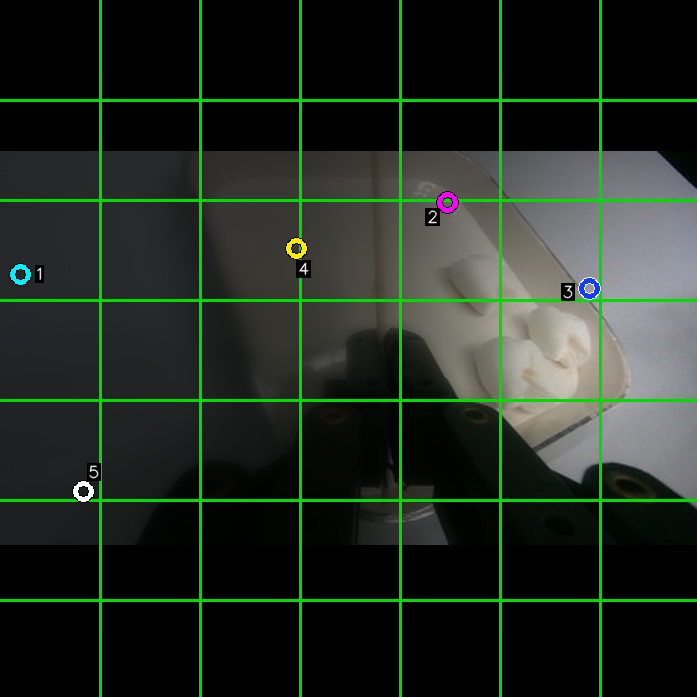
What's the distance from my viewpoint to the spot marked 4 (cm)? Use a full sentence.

The estimated depth of the spot marked 4 from the camera is 14.2 cm.

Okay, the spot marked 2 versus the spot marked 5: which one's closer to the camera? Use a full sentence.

For the spot marked 2 versus the spot marked 5, closer to the camera is the spot marked 5.

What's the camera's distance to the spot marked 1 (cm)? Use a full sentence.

The scene depth at the spot marked 1 is 10.5 cm.

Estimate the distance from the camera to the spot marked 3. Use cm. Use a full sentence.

Looking through the camera, the spot marked 3 is about 20.0 cm away.

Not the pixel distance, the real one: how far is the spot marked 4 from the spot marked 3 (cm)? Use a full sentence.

As the crow flies, the spot marked 4 to the spot marked 3 is 16.7 cm.

